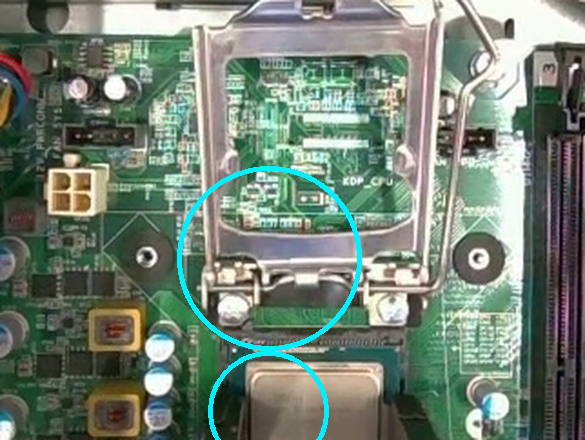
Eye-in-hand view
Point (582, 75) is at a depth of 15.4 cm.
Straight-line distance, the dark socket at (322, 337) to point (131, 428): 4.6 cm.
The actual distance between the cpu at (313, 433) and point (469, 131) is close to 7.5 cm.
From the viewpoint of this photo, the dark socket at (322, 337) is 16.2 cm away.
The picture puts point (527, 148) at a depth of 16.6 cm.
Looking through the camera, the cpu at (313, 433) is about 16.3 cm away.
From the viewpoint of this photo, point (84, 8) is 16.4 cm away.
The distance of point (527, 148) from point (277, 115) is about 5.8 cm.
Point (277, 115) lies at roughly 16.2 cm from the camera.
